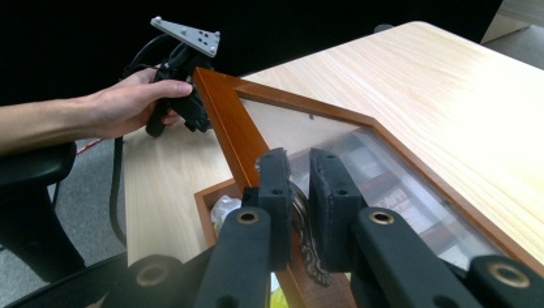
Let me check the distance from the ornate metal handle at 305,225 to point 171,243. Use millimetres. 242 millimetres.
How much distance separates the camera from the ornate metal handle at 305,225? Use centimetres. 9.9 centimetres.
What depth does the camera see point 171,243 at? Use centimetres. 29.9 centimetres.
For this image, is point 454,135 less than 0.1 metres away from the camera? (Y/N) N.
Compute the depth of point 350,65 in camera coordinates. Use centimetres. 49.0 centimetres.
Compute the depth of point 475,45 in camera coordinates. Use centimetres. 48.6 centimetres.
